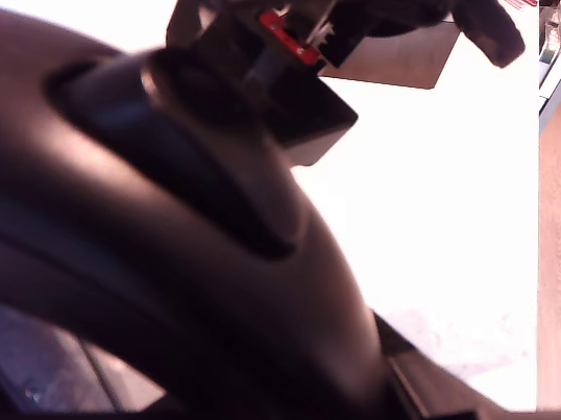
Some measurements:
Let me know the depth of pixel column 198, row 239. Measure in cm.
5.9 centimeters.
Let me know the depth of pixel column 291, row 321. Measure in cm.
6.4 centimeters.
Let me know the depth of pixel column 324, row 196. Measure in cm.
44.7 centimeters.
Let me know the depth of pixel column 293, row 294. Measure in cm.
6.5 centimeters.
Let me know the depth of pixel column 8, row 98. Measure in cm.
5.7 centimeters.
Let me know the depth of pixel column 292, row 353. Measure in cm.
6.4 centimeters.
